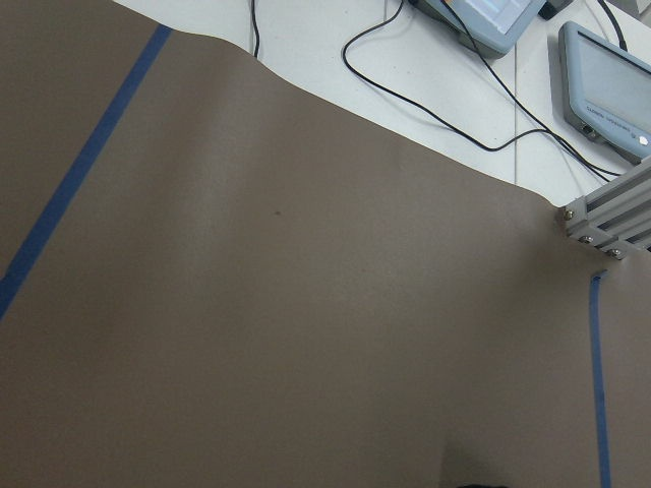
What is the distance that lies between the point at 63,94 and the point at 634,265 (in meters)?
0.487

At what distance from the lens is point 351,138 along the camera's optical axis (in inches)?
14.71

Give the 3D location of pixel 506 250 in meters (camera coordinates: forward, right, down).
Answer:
(0.386, 0.147, 0.003)

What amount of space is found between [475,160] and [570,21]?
379mm

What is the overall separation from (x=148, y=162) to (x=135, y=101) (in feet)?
0.156

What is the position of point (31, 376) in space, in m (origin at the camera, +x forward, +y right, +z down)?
(0.230, -0.144, 0.063)

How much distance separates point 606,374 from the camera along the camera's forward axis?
1.217ft

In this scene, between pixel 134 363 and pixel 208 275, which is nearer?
pixel 134 363

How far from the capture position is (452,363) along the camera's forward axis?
0.322 metres

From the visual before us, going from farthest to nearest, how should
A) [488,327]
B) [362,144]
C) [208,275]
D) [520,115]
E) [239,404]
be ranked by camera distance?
[520,115] → [362,144] → [488,327] → [208,275] → [239,404]

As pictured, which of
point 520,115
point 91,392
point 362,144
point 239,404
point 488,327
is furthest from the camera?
point 520,115

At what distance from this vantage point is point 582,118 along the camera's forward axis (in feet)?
2.195

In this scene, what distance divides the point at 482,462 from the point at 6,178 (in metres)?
0.331

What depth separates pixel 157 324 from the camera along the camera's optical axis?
262mm

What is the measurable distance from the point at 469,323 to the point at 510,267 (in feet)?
0.230

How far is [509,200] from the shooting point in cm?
41.1

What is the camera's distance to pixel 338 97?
54.0cm

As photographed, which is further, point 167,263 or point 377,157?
point 377,157

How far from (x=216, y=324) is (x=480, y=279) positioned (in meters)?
0.204

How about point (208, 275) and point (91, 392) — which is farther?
point (208, 275)

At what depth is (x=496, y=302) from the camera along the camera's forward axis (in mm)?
360

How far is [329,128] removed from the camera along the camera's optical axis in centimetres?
36.9

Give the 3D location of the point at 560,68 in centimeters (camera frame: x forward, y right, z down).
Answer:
(74.6, 37.2, -28.2)
